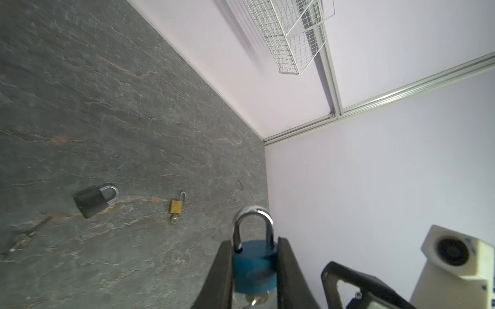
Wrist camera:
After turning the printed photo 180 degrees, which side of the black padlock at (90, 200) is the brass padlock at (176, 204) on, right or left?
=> left
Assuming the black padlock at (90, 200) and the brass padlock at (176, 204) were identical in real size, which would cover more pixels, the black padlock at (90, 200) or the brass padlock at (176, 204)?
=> the black padlock
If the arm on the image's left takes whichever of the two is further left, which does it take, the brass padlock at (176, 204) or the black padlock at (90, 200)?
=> the black padlock
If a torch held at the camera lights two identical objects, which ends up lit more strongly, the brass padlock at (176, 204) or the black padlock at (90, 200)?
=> the black padlock
